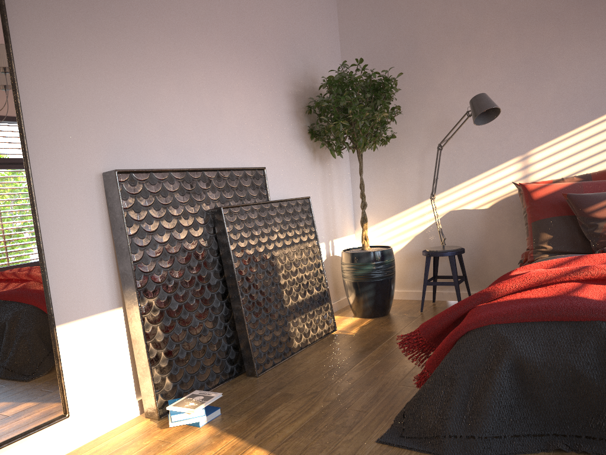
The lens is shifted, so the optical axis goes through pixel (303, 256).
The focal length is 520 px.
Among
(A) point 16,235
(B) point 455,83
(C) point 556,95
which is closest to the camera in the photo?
(A) point 16,235

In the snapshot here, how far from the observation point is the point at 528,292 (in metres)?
2.31

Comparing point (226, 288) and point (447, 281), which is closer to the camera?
point (226, 288)

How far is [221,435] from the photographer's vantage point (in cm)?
237

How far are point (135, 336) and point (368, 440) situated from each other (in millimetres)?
1231

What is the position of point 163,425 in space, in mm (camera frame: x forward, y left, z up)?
(2545, 680, -818)

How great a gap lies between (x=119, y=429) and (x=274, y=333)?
1.10 metres

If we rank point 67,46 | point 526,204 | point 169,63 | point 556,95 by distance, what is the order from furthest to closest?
point 556,95
point 526,204
point 169,63
point 67,46

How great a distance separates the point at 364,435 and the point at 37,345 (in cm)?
144

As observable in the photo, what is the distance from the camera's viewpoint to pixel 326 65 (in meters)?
4.50

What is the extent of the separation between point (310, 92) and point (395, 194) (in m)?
1.16

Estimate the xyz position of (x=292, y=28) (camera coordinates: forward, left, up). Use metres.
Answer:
(4.03, 0.08, 1.75)

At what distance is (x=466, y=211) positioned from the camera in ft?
14.3

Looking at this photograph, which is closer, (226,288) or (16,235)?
(16,235)

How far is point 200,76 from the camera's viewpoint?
3142mm

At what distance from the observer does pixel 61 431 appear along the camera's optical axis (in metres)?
2.33

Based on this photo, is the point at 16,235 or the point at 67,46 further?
the point at 67,46

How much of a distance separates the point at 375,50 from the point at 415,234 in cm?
164

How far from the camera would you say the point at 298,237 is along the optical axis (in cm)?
369

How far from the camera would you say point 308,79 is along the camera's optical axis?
422 centimetres

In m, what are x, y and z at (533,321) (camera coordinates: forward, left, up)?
(2.12, -0.93, -0.27)

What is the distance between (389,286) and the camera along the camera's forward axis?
4.15 meters

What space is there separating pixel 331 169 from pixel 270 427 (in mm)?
2651
